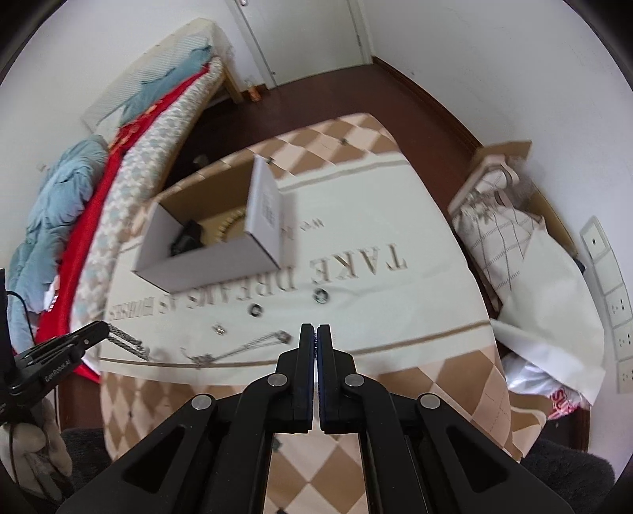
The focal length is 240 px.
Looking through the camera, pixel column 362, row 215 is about 10.7 inches away.
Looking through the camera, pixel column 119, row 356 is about 11.1 inches away.
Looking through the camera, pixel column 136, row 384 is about 9.9 inches away.
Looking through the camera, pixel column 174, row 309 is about 11.3 inches away.
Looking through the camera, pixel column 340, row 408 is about 2.7 inches away.
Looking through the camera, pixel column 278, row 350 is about 9.0 inches away.
